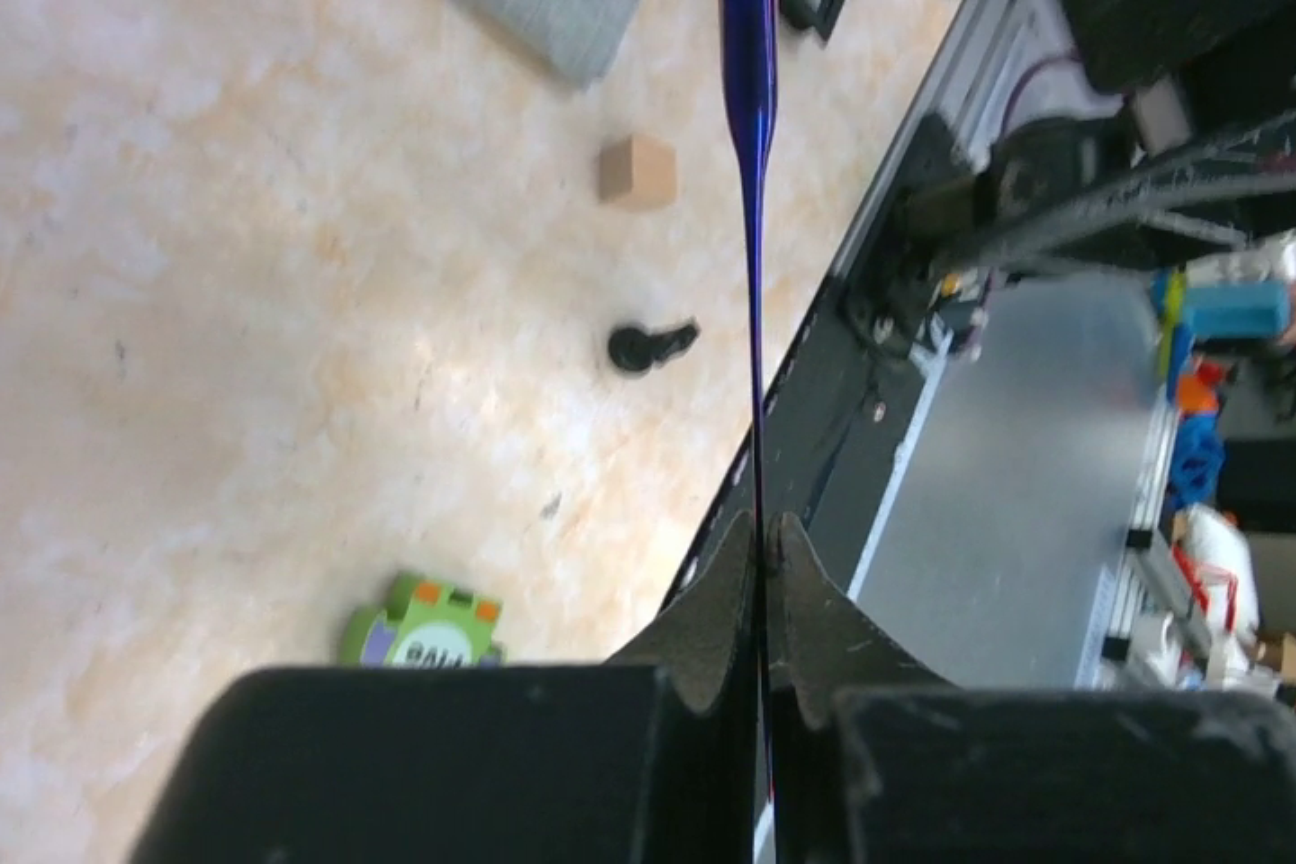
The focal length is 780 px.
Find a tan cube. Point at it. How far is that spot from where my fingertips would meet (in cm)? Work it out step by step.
Where the fingertips would meet: at (767, 533), depth ≈ 14.9 cm
Tan cube: at (639, 180), depth ≈ 34.5 cm
Forward = object depth - fingertip depth = 34.5 - 14.9 = 19.6 cm
Right of the fingertips ≈ -5.6 cm
Down from the fingertips ≈ -13.1 cm
Total distance = √(forward² + right² + down²) = √(19.6² + (-5.6)² + (-13.1)²) = 24.2 cm
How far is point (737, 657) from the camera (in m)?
0.083
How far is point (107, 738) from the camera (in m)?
0.227
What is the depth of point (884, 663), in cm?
8.0
